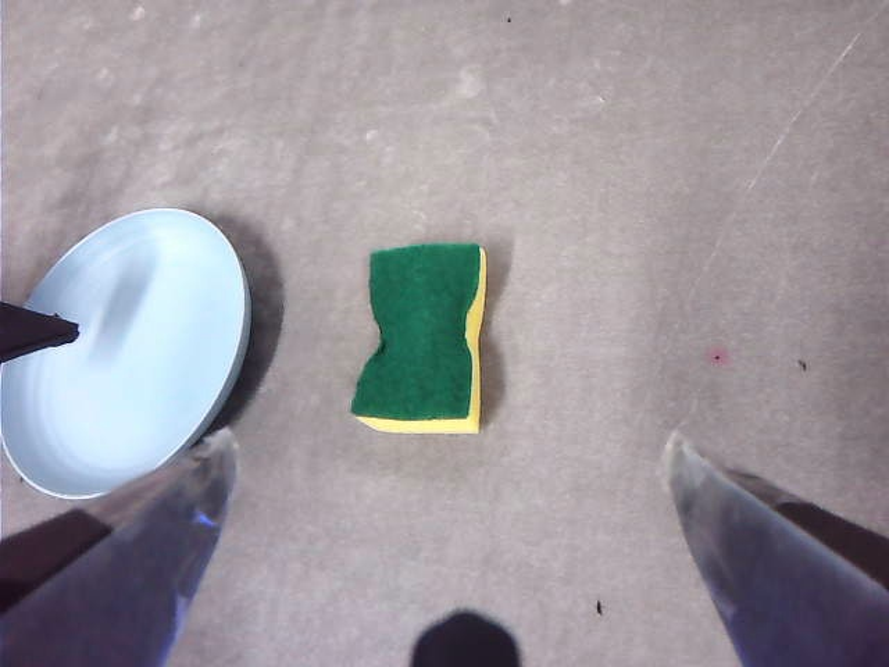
lateral delta fingertips to the sponge Answer: I'd say 1.8 cm to the left.
Robot self-check: advance 30 cm in gripper direction; still short of the sponge? Yes or no? Answer: no
